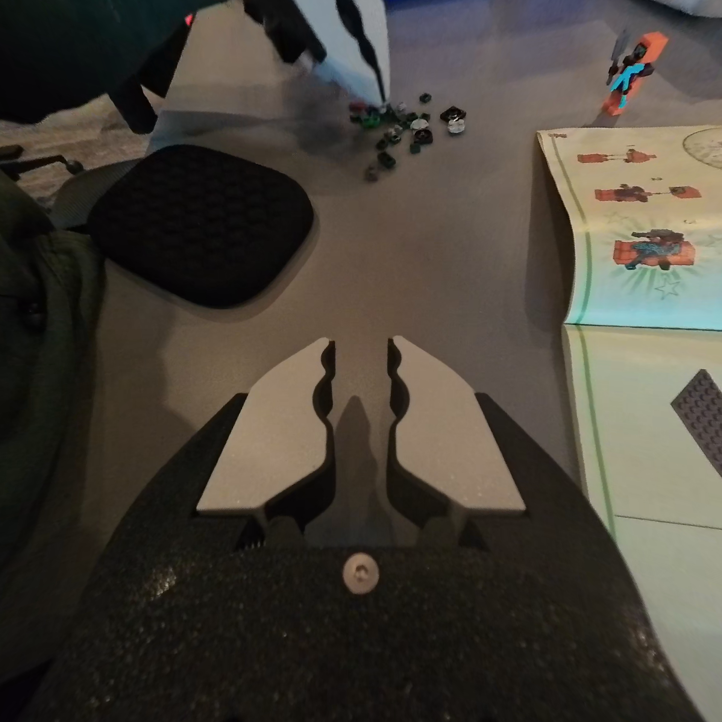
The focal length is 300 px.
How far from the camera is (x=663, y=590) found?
0.128 m

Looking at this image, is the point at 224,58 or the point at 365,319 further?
the point at 224,58

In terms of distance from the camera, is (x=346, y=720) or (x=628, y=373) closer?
(x=346, y=720)

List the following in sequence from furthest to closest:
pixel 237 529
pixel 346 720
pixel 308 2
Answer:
pixel 308 2
pixel 237 529
pixel 346 720

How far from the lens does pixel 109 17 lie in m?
0.252

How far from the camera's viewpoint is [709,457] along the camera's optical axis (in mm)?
144

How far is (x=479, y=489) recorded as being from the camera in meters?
0.067

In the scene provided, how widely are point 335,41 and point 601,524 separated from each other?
12.58 inches

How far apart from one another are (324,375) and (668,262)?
0.196 metres

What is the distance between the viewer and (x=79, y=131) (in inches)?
68.63

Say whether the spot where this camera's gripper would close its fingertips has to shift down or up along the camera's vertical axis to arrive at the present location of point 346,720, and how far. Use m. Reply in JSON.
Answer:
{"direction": "down", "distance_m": 0.052}

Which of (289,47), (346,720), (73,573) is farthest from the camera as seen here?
(289,47)

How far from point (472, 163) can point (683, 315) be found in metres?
0.180

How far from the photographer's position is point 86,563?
162 mm

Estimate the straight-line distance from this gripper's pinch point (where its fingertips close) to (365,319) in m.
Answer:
0.061

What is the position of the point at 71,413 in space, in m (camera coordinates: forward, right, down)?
(0.199, -0.190, 0.035)

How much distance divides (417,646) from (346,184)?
285 mm

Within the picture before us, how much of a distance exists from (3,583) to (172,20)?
443 millimetres

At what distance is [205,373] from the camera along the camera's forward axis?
199 millimetres

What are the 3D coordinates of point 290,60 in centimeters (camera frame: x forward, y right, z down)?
(24.6, -5.7, -24.4)

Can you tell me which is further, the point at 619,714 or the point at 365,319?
the point at 365,319

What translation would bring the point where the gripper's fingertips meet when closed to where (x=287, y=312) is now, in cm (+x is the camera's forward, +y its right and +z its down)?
(6.7, -5.1, -2.5)

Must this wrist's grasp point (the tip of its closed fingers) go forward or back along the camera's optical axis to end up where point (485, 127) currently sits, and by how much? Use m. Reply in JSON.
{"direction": "forward", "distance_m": 0.117}

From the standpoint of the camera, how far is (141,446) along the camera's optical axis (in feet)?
0.606

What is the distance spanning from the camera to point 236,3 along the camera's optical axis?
16.66 inches

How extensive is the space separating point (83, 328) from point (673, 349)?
37.6cm

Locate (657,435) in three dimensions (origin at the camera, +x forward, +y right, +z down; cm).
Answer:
(15.1, 14.8, 3.7)
